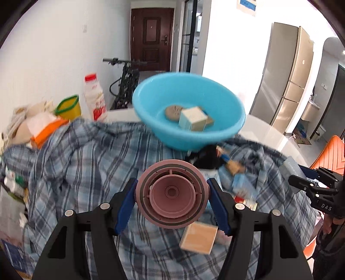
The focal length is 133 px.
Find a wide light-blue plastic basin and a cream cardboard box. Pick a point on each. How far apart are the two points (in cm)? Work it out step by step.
Wide light-blue plastic basin: at (228, 112), depth ≈ 37.0 cm
Cream cardboard box: at (192, 121), depth ≈ 35.2 cm
Gap in the image plane ≈ 12.1 cm
Depth gap = 37.0 - 35.2 = 1.8 cm
Straight-line distance = √(gap in the image plane² + depth gap²) = √(12.1² + 1.8²) = 12.2 cm
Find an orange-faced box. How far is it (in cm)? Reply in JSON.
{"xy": [199, 239], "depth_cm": 16.9}
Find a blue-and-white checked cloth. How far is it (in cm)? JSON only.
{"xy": [86, 163], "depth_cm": 24.9}
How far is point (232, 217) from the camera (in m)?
0.063
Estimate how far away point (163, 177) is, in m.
0.097
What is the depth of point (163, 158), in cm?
34.4
